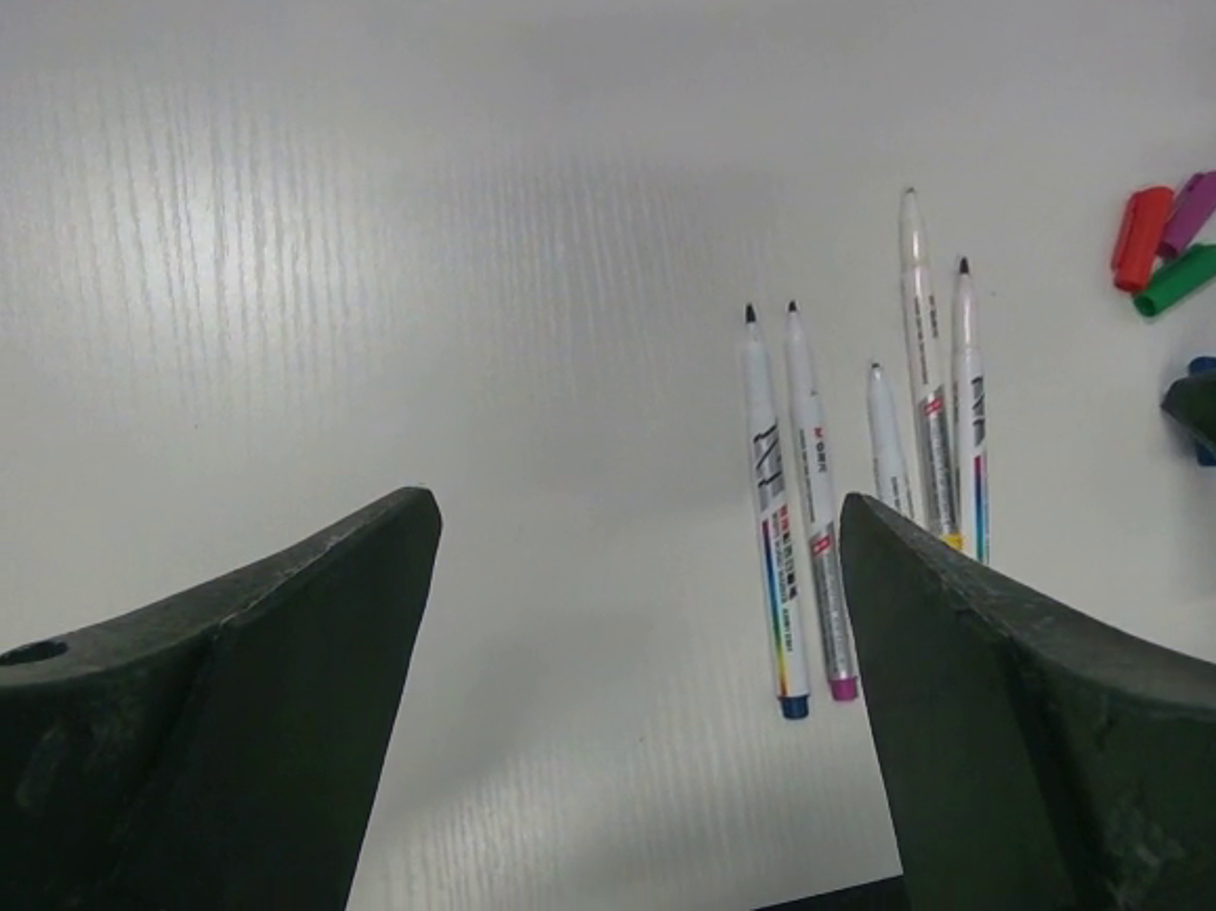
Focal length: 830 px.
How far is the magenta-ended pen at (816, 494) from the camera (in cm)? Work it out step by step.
Actual size: about 13.3 cm
Edges: (790, 303), (846, 702)
Apparent size = sqrt((846 - 790)^2 + (702 - 303)^2) = 403 px
Depth = focal length * actual size / apparent size = 830 * 13.3 / 403 = 27.4 cm
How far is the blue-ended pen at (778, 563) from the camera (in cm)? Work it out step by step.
Actual size: about 13.5 cm
Edges: (748, 305), (796, 718)
Apparent size = sqrt((796 - 748)^2 + (718 - 305)^2) = 416 px
Depth = focal length * actual size / apparent size = 830 * 13.5 / 416 = 26.9 cm
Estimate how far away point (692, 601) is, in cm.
26.3
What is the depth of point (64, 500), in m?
0.228
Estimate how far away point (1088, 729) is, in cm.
6.1
